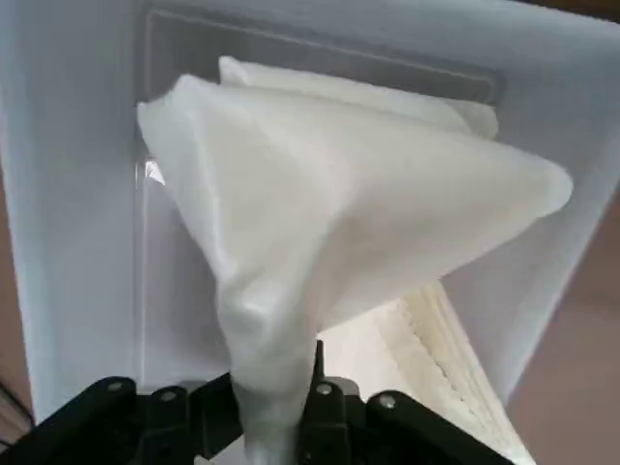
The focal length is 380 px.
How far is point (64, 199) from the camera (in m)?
0.177
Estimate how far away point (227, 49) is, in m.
0.220
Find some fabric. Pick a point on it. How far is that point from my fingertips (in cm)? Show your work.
Where the fingertips would meet: at (291, 359), depth ≈ 15.6 cm
Fabric: at (322, 205), depth ≈ 12.9 cm
Ahead = object depth - fingertip depth = 12.9 - 15.6 = -2.7 cm
Right of the fingertips ≈ 1.2 cm
Down from the fingertips ≈ -6.2 cm
Distance = √(ahead² + right² + down²) = √((-2.7)² + 1.2² + (-6.2)²) = 6.9 cm
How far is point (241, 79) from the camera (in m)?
0.179
